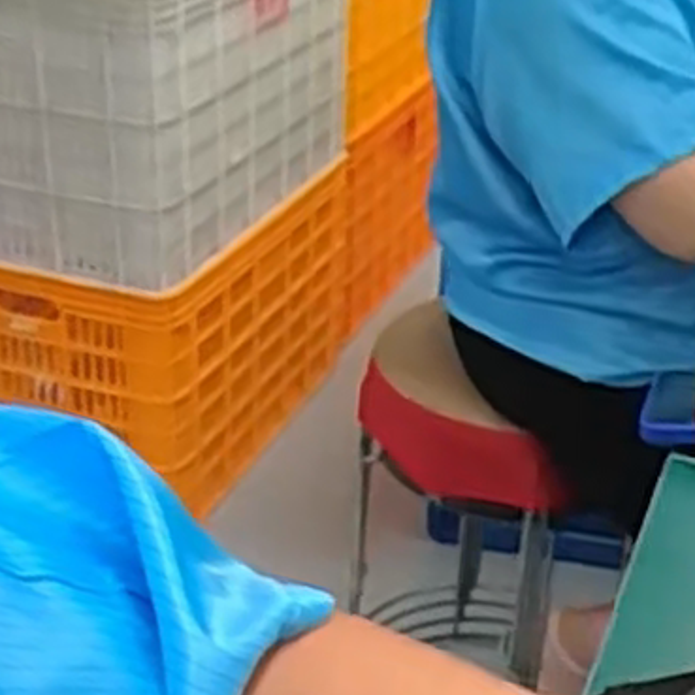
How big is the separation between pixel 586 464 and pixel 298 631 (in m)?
0.84

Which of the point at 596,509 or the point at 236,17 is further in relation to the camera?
the point at 236,17

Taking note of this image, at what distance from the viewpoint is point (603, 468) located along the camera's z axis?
1.21 meters

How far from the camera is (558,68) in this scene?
1.01 metres

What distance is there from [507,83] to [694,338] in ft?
0.95

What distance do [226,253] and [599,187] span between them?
0.94m

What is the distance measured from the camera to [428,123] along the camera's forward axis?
252.4 centimetres

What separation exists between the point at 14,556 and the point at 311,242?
1753 millimetres

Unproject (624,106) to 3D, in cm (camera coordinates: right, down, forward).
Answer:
(20.7, -18.0, 98.1)

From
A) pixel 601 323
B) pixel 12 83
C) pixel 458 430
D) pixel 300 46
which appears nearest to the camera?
pixel 601 323

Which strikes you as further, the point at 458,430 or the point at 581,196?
the point at 458,430

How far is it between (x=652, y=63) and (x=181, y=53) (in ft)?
2.55

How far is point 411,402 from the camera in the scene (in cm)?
129.3

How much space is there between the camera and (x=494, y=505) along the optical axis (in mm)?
1295

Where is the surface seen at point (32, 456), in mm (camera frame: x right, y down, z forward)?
(-98, 34, 413)

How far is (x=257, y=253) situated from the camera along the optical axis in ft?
6.35

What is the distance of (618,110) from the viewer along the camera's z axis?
98.1cm

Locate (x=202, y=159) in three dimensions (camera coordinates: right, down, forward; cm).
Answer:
(-19.0, -24.7, 174.0)

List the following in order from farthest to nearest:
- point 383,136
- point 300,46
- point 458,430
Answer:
point 383,136 > point 300,46 > point 458,430

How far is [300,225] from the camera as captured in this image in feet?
6.77

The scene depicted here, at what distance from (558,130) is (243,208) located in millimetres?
918

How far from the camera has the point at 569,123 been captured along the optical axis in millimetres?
1007

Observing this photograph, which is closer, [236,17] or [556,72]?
[556,72]
